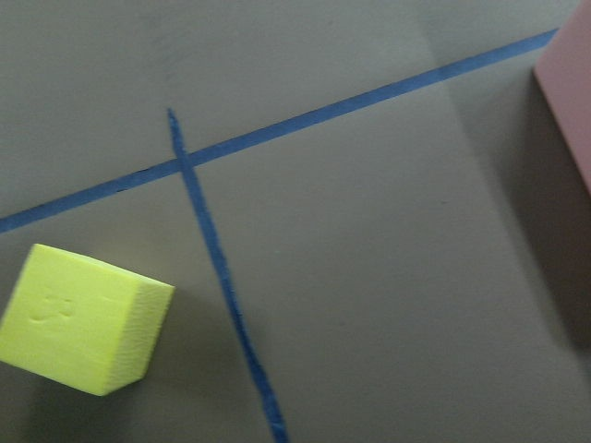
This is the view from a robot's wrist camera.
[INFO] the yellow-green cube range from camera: 8.5 inches.
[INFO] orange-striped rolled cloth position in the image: Not in this picture.
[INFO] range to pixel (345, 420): 10.3 inches.
